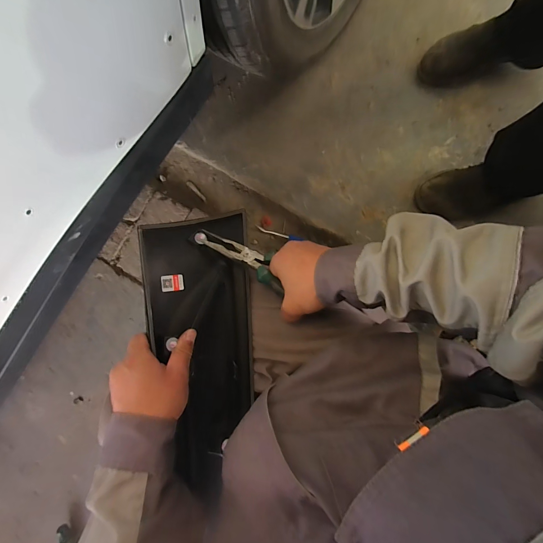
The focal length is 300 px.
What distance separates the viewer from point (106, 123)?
37.6 cm

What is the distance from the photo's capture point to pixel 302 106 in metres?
0.771

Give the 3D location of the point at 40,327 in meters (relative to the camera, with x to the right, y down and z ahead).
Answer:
(-0.376, 0.092, 0.474)

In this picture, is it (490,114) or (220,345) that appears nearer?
(220,345)

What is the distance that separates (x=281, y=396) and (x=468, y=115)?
2.609 feet

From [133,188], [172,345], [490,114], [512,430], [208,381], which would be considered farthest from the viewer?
[490,114]

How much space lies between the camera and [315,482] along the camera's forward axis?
9.00 inches

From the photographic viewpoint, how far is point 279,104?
769mm

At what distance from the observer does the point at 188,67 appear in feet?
1.429

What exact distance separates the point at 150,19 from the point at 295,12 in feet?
1.195

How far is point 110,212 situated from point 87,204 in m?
0.042

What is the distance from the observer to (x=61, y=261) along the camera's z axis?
1.460 feet

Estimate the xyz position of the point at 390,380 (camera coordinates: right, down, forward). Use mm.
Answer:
(130, 120, 330)

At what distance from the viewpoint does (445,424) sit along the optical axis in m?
0.166

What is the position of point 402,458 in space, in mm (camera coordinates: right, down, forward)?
(72, 103, 163)

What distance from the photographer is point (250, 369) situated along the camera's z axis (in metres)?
0.410

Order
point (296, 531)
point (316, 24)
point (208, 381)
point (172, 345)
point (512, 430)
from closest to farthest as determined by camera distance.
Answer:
1. point (512, 430)
2. point (296, 531)
3. point (172, 345)
4. point (208, 381)
5. point (316, 24)

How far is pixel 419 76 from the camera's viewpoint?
2.449 feet

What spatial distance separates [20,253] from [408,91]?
2.843 feet

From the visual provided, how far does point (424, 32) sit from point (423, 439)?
0.963 metres

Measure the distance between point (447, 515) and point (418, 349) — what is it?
0.247m

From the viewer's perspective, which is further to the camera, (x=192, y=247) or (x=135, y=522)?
(x=192, y=247)
